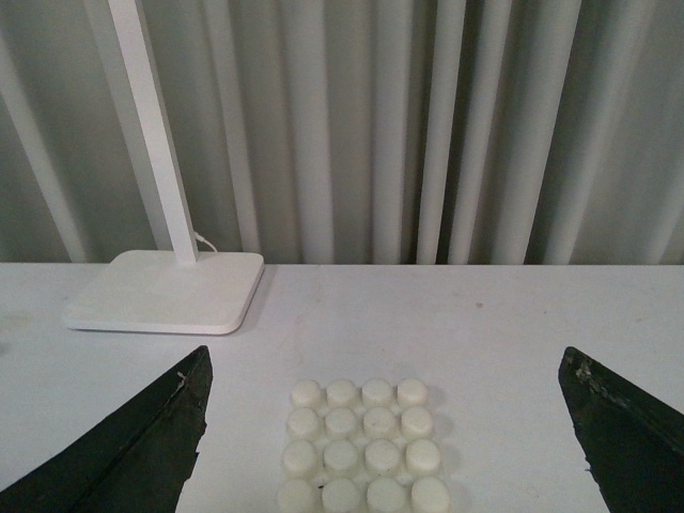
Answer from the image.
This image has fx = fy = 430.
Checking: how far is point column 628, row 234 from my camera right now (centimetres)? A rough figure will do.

59

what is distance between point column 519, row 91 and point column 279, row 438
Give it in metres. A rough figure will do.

0.46

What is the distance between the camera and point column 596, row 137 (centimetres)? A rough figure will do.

50

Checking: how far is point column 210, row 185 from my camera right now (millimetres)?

585

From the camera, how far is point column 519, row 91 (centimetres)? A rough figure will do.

50

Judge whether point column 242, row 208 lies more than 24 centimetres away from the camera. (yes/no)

yes

